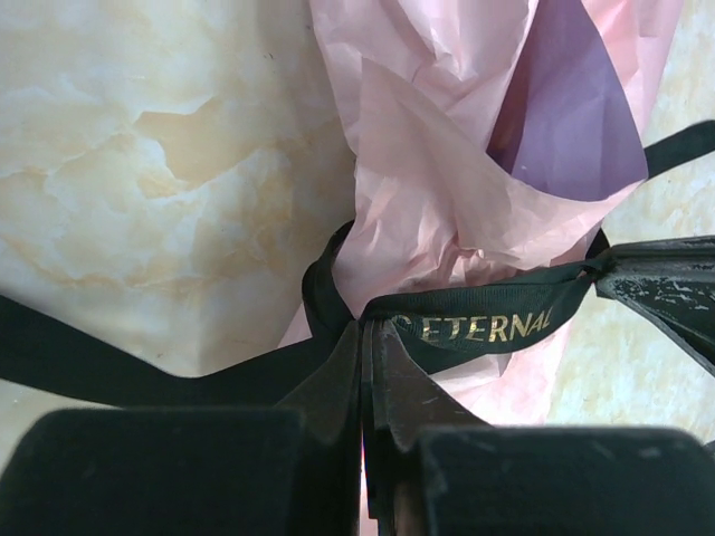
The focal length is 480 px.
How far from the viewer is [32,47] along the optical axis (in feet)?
0.492

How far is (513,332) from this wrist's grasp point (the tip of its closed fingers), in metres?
0.049

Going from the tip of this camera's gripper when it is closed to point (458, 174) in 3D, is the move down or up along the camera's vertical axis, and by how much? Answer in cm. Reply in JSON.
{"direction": "up", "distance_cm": 4.7}

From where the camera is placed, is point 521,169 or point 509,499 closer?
point 509,499

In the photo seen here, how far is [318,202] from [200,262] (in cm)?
5.6

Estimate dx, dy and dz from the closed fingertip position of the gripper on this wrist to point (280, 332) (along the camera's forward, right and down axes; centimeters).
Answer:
(6.3, -3.8, 0.9)

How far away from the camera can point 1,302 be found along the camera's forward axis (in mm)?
156

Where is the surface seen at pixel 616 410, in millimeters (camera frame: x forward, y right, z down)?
(385, 211, 116)

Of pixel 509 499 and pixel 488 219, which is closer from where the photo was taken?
pixel 509 499

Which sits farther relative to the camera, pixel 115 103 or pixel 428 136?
pixel 115 103

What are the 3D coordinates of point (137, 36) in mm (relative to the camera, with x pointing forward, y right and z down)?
(164, -74, -79)

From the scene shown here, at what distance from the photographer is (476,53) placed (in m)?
0.142

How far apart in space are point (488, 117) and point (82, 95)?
0.130 metres

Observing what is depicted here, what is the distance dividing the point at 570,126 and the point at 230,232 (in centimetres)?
12.8

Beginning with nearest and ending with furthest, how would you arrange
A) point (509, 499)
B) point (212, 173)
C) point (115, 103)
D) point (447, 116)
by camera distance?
1. point (509, 499)
2. point (447, 116)
3. point (115, 103)
4. point (212, 173)

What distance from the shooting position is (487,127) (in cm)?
14.0

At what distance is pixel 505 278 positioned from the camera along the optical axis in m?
0.152

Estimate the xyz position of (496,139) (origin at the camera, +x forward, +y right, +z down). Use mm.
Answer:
(145, 42, -39)

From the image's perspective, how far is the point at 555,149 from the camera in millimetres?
141

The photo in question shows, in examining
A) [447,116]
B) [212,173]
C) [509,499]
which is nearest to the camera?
[509,499]

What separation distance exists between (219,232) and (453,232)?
0.092m

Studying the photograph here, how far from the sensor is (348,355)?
0.110 metres

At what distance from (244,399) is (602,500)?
0.602 feet

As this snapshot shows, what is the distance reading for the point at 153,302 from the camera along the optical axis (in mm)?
182

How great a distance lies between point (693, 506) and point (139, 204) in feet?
0.587

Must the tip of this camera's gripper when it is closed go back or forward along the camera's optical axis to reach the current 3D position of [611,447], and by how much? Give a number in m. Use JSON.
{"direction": "back", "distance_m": 0.117}

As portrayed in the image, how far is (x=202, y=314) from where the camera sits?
0.632 feet
